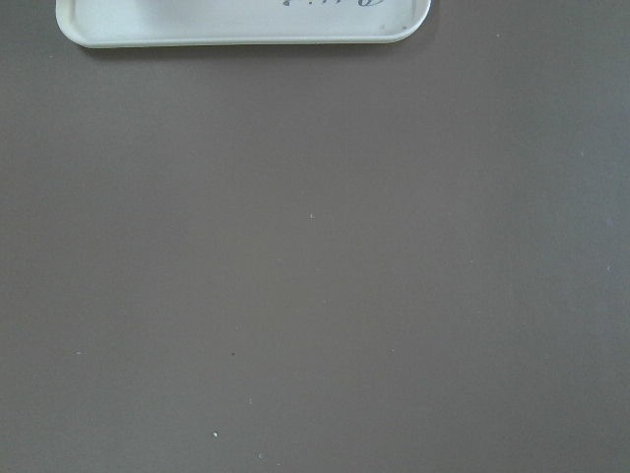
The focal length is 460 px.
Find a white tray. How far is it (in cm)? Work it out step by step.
Position in the image: (94, 24)
Edge pixels: (59, 23), (419, 23)
Span in the image = 419 - 59 = 360 px
True span ≈ 29.8 cm
Distance = focal length · true span / span in the image = 460 · 29.8 / 360 = 38.1 cm
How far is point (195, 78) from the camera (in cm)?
37.6
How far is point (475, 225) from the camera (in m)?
0.347
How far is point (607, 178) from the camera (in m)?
0.343
